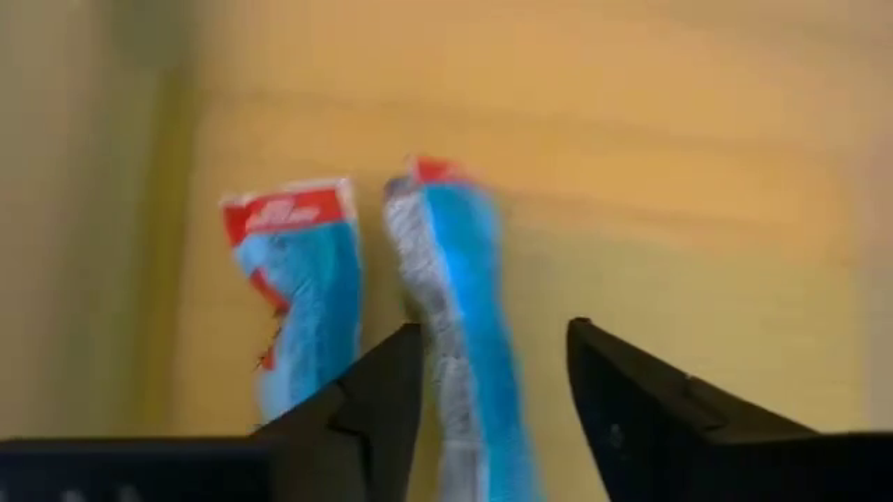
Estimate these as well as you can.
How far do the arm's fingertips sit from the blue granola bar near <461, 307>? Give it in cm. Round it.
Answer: 1 centimetre.
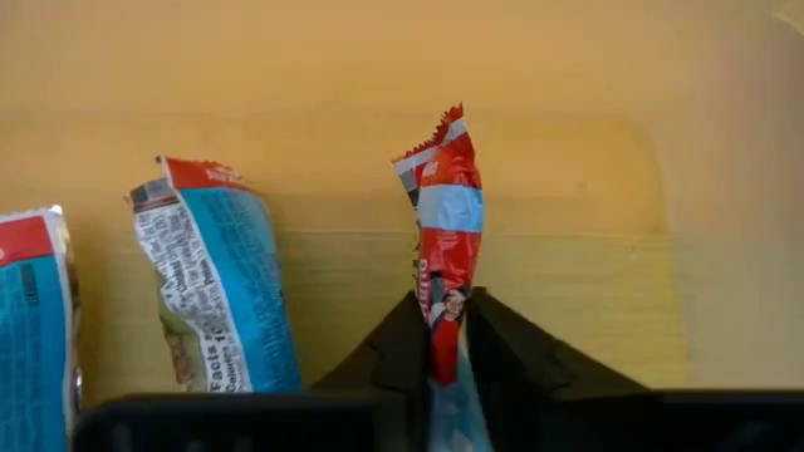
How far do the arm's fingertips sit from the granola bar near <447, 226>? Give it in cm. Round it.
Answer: 3 centimetres.
